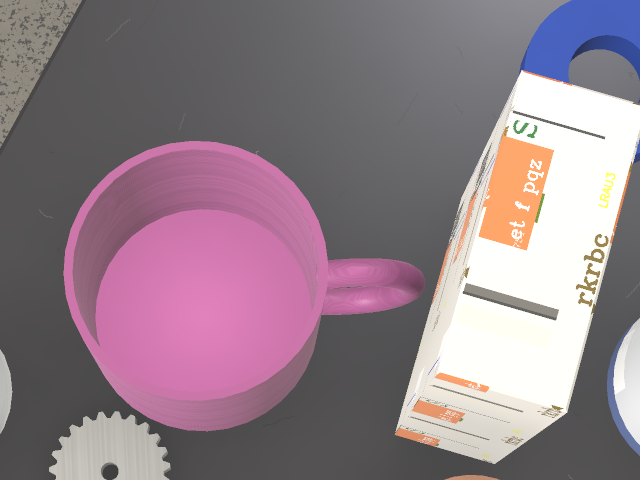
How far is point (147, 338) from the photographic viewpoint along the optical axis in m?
0.754

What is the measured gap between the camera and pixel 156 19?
2.571ft

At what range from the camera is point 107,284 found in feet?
2.486

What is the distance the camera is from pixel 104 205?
2.243 feet

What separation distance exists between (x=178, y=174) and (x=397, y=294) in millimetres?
91

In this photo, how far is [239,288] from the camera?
0.759 metres

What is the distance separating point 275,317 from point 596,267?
0.200 metres

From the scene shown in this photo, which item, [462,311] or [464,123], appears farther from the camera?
[464,123]

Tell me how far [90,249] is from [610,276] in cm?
20.7

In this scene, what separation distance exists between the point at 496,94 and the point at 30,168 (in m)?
0.187

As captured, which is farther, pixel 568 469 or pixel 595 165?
pixel 568 469

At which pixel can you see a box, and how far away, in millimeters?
[522, 271], 584 millimeters

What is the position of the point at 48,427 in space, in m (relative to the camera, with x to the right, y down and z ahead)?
(-0.104, 0.072, 0.750)

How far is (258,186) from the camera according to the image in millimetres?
701

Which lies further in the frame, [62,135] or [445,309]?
[62,135]

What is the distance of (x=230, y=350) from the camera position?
0.754m

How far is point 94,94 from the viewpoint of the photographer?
2.548ft

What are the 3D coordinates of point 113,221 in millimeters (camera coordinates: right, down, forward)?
(-75, -7, 715)
